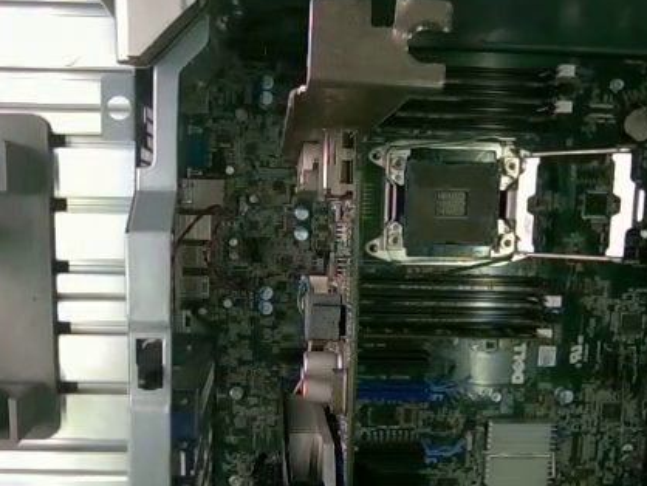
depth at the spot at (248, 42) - 0.360 m
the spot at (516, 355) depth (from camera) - 0.391 m
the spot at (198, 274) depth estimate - 0.354 m
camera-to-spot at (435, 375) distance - 0.386 m
